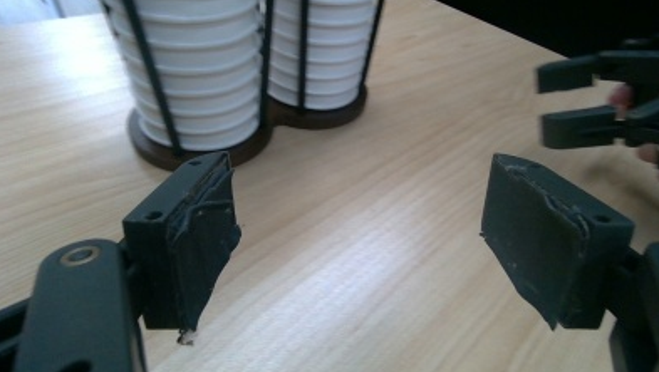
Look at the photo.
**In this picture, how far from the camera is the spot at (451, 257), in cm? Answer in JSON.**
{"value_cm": 23.2}

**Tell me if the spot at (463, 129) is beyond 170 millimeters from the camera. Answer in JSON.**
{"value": true}

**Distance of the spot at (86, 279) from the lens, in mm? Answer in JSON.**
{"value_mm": 63}

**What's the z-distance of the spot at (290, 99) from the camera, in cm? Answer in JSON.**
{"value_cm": 29.9}

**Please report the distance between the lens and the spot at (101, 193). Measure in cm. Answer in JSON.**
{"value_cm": 23.4}

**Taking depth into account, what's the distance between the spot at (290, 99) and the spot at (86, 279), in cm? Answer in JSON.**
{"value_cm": 25.2}

